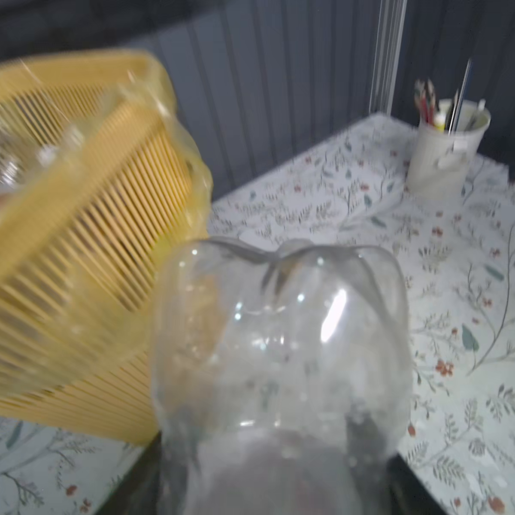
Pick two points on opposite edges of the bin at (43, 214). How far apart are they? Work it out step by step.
True span ≈ 28.8 cm
Edge pixels: (33, 58), (33, 421)
Apparent span = 421 − 58 = 363 px
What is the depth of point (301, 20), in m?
0.52
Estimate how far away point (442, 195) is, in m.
0.49
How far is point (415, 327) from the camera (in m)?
0.37
